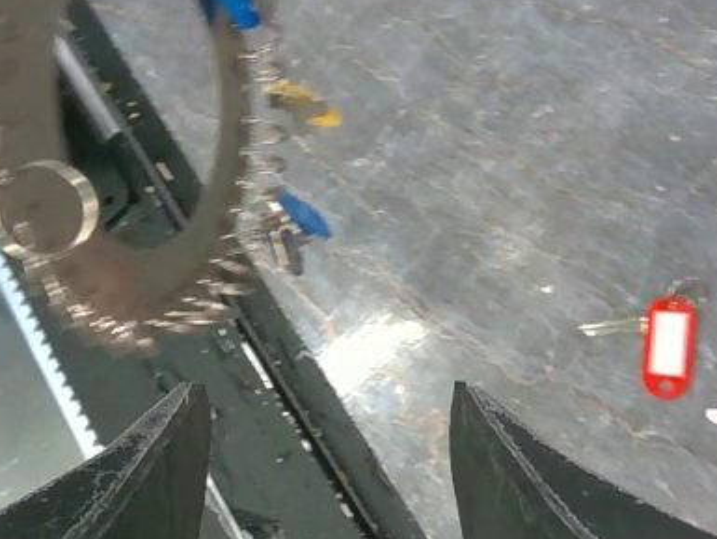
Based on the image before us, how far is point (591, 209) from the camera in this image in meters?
0.412

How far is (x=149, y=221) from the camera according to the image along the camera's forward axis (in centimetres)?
50.1

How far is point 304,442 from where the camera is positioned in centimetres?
44.1

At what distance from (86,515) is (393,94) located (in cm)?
39.8

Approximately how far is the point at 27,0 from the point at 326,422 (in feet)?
1.022

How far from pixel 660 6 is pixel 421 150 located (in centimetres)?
14.1

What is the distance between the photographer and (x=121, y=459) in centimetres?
10.5

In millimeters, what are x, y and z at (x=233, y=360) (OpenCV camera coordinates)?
(-73, 53, 464)

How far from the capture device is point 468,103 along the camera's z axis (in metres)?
0.444

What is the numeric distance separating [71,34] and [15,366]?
0.227 meters

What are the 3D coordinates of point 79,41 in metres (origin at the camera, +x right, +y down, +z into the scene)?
(-0.190, -0.154, 0.548)

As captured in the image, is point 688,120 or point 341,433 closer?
point 688,120

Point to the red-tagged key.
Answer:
[667,344]

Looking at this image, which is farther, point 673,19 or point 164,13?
point 164,13

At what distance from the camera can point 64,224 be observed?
0.181 m

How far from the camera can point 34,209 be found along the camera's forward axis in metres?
0.175

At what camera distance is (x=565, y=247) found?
41.3 centimetres

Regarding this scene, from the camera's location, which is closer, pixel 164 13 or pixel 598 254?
pixel 598 254
